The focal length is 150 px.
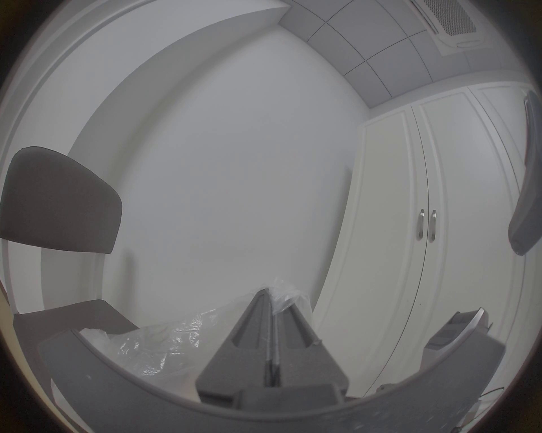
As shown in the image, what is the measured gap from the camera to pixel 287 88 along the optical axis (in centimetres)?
81.6

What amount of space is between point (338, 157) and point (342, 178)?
0.169 metres

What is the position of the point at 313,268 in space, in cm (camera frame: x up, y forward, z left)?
(-32.8, 87.5, -25.9)

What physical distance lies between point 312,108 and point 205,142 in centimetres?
83.3

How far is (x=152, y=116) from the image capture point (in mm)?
460

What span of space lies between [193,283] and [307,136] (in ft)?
3.470

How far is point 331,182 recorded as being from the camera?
96.2cm

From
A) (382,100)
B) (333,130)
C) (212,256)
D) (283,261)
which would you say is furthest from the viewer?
(382,100)

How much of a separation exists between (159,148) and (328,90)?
1.443 m

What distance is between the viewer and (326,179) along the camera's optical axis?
3.078 ft

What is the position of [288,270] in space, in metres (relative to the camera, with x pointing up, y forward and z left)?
(-0.302, 0.791, -0.095)

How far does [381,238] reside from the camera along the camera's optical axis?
0.497 m

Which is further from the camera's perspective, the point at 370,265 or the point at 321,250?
the point at 321,250

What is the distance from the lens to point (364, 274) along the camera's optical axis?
1.633 ft

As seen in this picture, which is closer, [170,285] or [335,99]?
[170,285]

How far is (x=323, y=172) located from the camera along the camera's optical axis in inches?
36.46

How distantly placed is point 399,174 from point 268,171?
2.048ft

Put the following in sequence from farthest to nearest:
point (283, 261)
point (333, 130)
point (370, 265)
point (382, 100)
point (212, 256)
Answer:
point (382, 100)
point (333, 130)
point (283, 261)
point (212, 256)
point (370, 265)

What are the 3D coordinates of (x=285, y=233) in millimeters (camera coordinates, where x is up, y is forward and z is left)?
(-91, 781, -71)

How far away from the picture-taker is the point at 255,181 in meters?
0.705

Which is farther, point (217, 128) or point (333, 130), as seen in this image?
point (333, 130)

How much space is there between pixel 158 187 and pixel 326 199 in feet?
3.071

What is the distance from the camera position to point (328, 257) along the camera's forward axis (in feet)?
3.088
